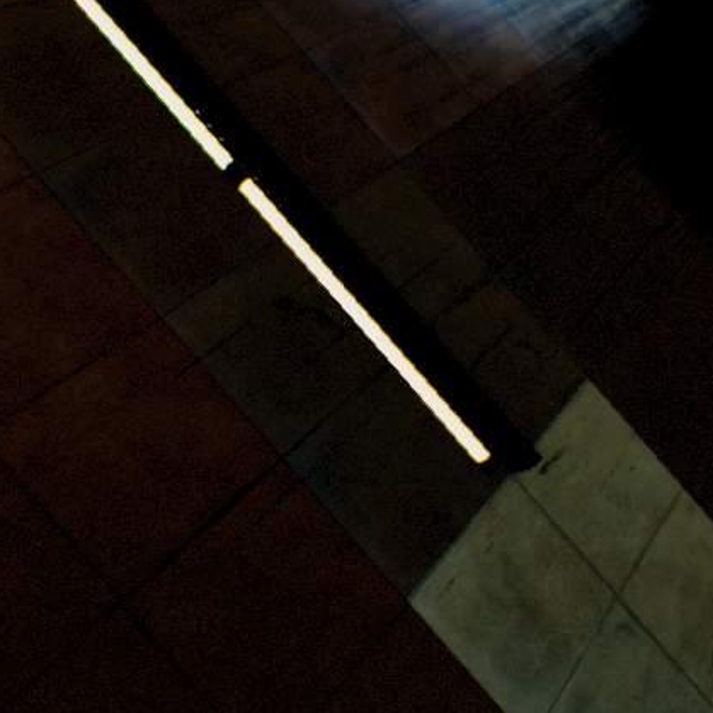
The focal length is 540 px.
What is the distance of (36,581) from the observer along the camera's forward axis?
347 centimetres

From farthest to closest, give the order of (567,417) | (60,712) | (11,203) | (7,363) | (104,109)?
(567,417) → (104,109) → (11,203) → (7,363) → (60,712)

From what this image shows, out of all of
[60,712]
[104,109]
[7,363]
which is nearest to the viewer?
[60,712]

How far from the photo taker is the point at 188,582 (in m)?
3.78

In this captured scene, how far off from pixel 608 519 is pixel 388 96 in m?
4.93

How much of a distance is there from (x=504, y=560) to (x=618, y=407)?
218cm

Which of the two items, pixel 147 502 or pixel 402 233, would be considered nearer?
pixel 147 502

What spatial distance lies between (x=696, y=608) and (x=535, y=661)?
196 cm

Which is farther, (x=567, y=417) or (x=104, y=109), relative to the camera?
(x=567, y=417)

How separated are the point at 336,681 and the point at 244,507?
1.43 m

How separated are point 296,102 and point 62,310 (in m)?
3.11

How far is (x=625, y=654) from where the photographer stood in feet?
15.9

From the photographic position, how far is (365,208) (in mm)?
5427

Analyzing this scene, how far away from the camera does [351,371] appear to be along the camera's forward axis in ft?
15.7

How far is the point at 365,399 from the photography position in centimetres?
474

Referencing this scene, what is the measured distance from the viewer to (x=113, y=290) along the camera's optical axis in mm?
4275

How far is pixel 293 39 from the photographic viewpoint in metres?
5.82

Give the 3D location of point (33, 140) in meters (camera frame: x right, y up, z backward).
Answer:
(-2.65, 1.76, -4.45)

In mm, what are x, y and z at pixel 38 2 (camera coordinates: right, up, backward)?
(-2834, 3141, -4880)

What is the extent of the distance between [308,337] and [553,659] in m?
3.44

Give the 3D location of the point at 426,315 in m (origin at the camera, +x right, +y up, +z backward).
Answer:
(0.66, 0.39, -5.27)

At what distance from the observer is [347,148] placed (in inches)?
220
